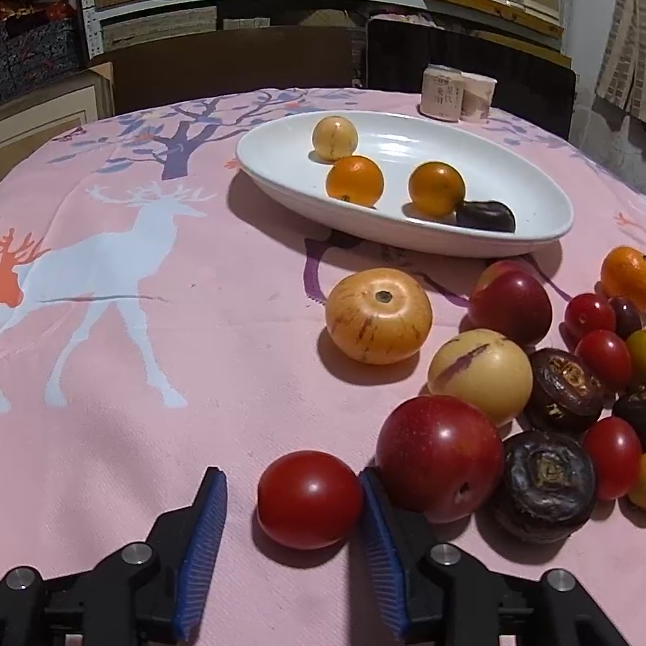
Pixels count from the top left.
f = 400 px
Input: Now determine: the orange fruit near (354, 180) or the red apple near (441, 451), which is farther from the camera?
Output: orange fruit
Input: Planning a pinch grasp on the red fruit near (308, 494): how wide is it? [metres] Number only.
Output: 0.029
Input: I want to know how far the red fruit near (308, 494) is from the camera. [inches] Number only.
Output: 4.0
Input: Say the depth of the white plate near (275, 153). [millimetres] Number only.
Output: 283
